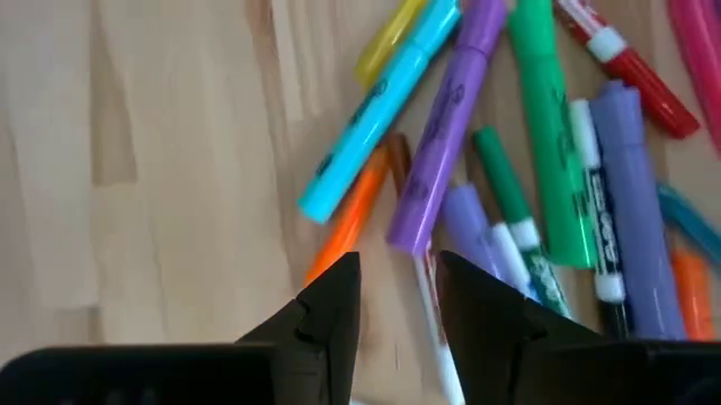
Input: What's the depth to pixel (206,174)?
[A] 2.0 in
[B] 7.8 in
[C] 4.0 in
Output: [B] 7.8 in
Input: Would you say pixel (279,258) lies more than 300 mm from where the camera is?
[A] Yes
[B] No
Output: [B] No
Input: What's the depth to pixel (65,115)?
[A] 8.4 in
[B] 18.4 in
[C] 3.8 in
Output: [A] 8.4 in
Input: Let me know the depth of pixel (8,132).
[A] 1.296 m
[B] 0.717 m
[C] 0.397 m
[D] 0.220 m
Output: [D] 0.220 m
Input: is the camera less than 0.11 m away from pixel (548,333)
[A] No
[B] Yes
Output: [B] Yes
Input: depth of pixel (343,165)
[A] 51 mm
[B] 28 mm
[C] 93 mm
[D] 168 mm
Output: [D] 168 mm
